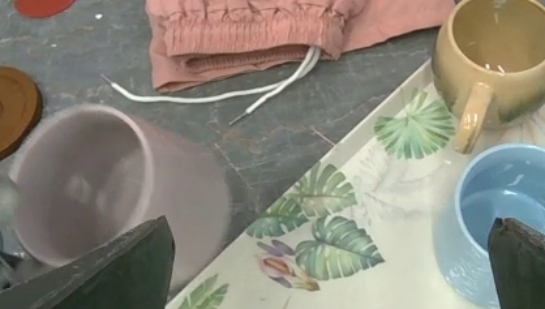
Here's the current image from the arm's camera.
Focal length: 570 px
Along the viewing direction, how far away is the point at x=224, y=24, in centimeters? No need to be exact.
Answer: 52 cm
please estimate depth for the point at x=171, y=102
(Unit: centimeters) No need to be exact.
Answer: 55 cm
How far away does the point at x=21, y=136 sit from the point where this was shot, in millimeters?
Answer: 556 mm
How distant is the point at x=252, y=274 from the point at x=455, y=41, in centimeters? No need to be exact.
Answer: 25 cm
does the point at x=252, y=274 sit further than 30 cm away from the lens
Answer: yes
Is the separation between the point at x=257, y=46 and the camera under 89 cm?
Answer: yes
